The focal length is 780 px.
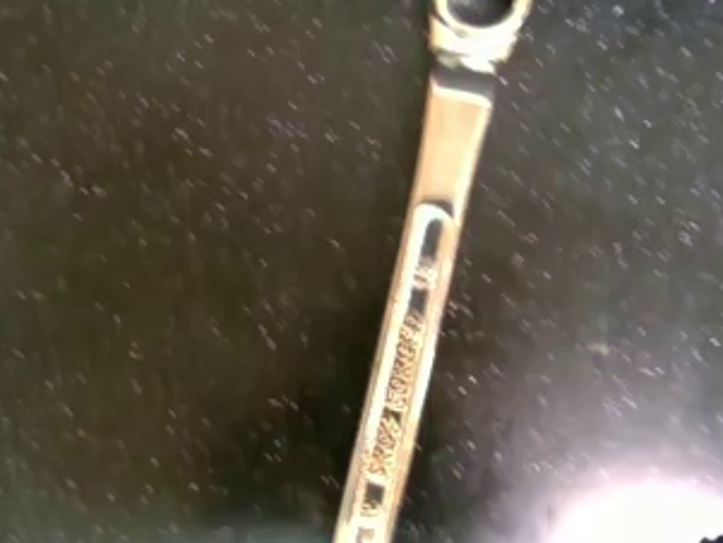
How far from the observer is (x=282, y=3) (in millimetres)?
184

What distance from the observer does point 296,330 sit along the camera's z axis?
177 mm

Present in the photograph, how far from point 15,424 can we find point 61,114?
7.4 centimetres

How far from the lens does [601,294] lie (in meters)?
0.178

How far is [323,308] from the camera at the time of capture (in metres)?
0.177

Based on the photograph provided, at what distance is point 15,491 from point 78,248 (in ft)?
0.191

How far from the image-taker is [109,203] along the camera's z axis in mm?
179

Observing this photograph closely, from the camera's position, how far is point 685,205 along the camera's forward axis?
17.9 centimetres

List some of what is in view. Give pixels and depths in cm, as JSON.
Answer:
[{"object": "silver combination wrench", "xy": [411, 327], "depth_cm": 17.3}]

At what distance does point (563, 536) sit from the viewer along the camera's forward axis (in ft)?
0.570

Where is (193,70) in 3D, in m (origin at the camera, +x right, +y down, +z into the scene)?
(-0.040, -0.047, 0.183)

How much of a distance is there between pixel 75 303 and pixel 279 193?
5.4 centimetres

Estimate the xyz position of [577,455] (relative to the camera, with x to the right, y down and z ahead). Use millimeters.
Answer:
(48, 41, 175)

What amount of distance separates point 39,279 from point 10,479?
47 millimetres

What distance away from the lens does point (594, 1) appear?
0.599 feet
